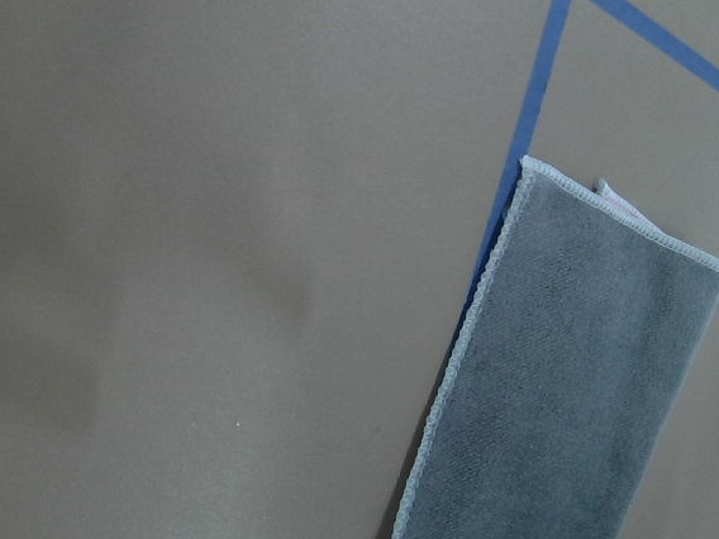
- depth of the spot at pixel (62, 435)
Give it in m. Answer in a sentence.
- It's roughly 0.184 metres from the lens.
- depth of the spot at pixel (310, 335)
Give it in m. Answer in a sentence.
- It's roughly 0.216 metres from the lens.
- depth of the spot at pixel (67, 235)
Give it in m. Answer in a sentence.
- It's roughly 0.177 metres from the lens.
- depth of the spot at pixel (358, 80)
Give it in m. Answer in a sentence.
- It's roughly 0.210 metres from the lens.
- depth of the spot at pixel (151, 220)
Give it in m. Answer in a sentence.
- It's roughly 0.186 metres from the lens.
- depth of the spot at pixel (171, 306)
Give it in m. Answer in a sentence.
- It's roughly 0.193 metres from the lens.
